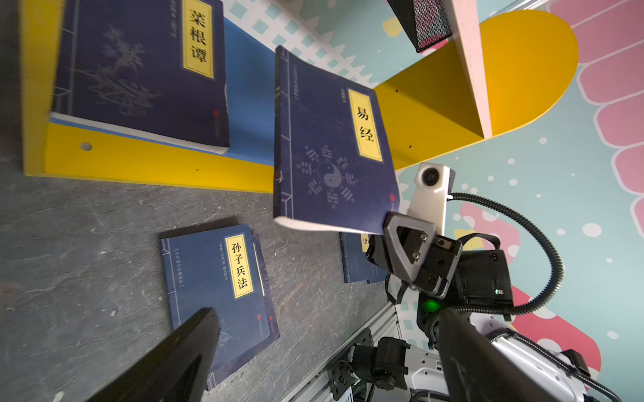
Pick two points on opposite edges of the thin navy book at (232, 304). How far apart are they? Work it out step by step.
Physical size ≈ 15.8 cm
Edge pixels: (171, 317), (271, 297)
Size in the image = sqrt((271 - 171)^2 + (317 - 297)^2) = 102 px
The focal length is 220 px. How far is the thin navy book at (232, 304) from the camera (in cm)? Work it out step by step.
Distance = focal length * physical size / size in the image = 220 * 15.8 / 102 = 34.1 cm
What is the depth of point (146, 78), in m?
0.206
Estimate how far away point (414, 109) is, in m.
0.482
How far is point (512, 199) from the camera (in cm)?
62.7
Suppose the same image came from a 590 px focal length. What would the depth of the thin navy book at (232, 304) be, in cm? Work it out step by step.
Distance = focal length * physical size / size in the image = 590 * 15.8 / 102 = 91.4 cm
